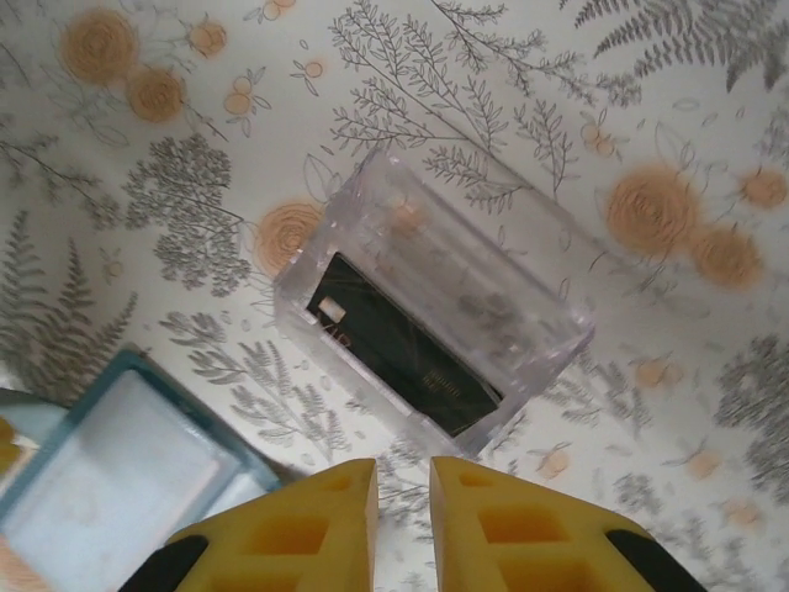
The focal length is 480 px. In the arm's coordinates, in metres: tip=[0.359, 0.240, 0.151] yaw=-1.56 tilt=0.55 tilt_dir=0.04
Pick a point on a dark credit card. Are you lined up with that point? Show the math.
Dark credit card: pixel (407, 345)
Spot straight below the gripper: (405, 413)
Error right in the picture ≈ 0.000 m
Error up in the picture ≈ 0.026 m
Picture right, in the arm's axes = (cos(yaw), sin(yaw)) = (cos(-1.56), sin(-1.56)) = (0.011, -1.000)
Picture up, in the arm's axes = (-sin(yaw), cos(yaw)) = (1.000, 0.011)
Move = error right × picture right + error up × picture up = 0.000 × (0.011, -1.000) + 0.026 × (1.000, 0.011) = (0.026, 0.000) m
Target = tip + move = (0.359, 0.240) + (0.026, 0.000) = (0.385, 0.240) m
Length of the move = √(0.026² + 0.000²) = 0.026 m
Lined up (within 0.02 m)? 0.026 ≥ 0.02, so no
